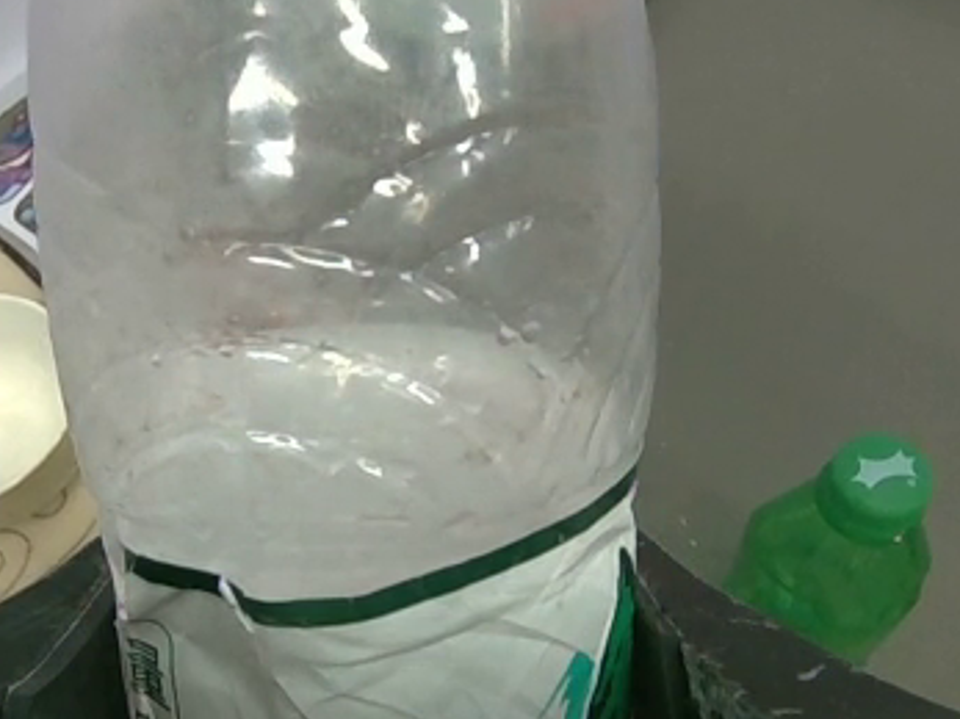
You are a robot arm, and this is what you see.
1. Cropping slivers off the image's upper edge, which object is lost sooner, the large bottle at (341, 56) or the green bottle at (834, 557)?
[A] the large bottle
[B] the green bottle
A
2. Which way, right or left in the image, would the green bottle at (834, 557) be shoved if the large bottle at (341, 56) were pushed straight into it?
[A] left
[B] right
B
3. If the aim is to nudge the large bottle at (341, 56) so it ends up further from the green bottle at (834, 557), should the gripper contact the large bottle at (341, 56) on its right or left side from the camera's perspective?
[A] right
[B] left
A
4. First claim: the green bottle at (834, 557) is not nearer the camera than the large bottle at (341, 56). Second claim: the large bottle at (341, 56) is not nearer the camera than the green bottle at (834, 557). Which is mistaken, the second claim or the first claim?
[A] the first claim
[B] the second claim
B
